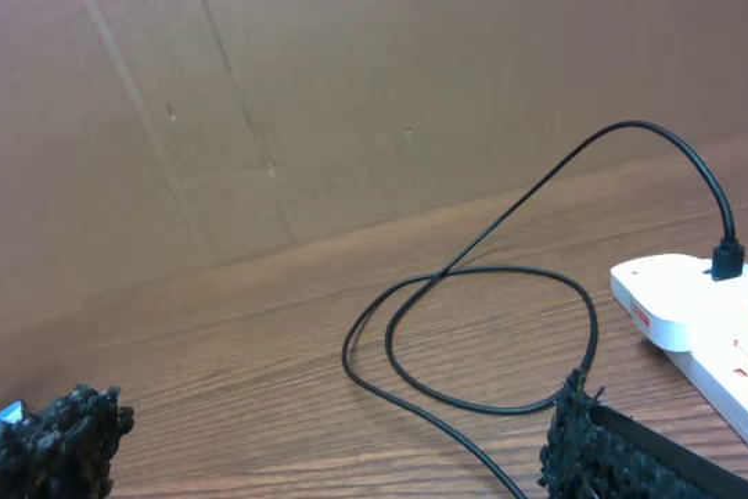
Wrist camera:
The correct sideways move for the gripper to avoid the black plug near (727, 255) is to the left.
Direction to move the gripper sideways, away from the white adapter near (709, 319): left.
